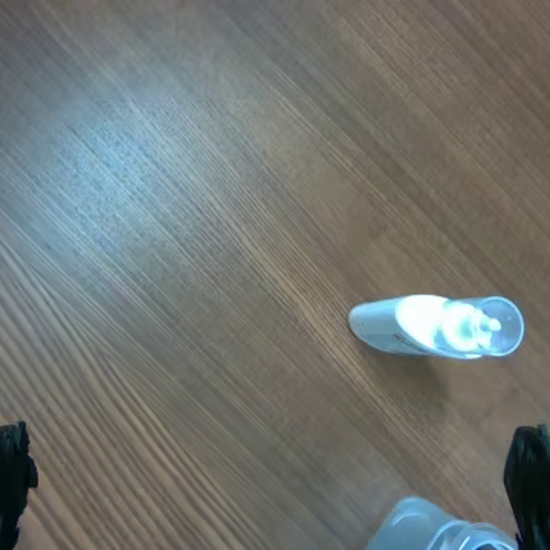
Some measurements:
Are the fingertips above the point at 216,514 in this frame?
Yes.
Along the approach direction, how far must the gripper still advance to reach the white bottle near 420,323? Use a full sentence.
The approach-axis offset between the TCP and the white bottle near 420,323 is 17.2 centimetres.
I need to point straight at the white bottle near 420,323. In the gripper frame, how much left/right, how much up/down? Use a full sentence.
The alignment correction needed for the white bottle near 420,323 in the gripper frame is 8.5 centimetres right and 7.6 centimetres down.
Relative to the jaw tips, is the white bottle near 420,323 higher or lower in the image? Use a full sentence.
The white bottle near 420,323 is higher in the image.
